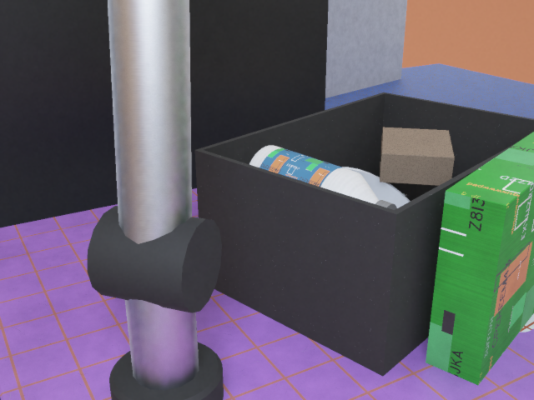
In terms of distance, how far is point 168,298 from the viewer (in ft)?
1.551

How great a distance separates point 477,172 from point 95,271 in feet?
1.162

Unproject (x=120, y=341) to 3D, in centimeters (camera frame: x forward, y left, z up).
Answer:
(64.6, 15.3, -14.8)

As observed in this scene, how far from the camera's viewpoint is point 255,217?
2.139ft

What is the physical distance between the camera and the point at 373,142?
0.950 m

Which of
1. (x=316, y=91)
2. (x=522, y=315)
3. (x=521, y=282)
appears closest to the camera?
(x=521, y=282)

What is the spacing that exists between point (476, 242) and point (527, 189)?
0.067 meters

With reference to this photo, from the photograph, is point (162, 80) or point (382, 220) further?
point (382, 220)

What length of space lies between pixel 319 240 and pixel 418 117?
1.282 ft

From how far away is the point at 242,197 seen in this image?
657mm

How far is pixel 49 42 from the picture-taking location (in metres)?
1.086

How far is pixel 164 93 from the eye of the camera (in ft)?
1.445

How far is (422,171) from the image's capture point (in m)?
0.756

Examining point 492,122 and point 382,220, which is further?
point 492,122

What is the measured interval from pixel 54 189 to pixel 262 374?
73.2 centimetres

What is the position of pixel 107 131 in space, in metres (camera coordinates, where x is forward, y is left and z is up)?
(1.192, 0.308, 0.132)

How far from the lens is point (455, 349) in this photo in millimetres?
583

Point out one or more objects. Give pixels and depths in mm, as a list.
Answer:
- box [415, 156]: 748 mm
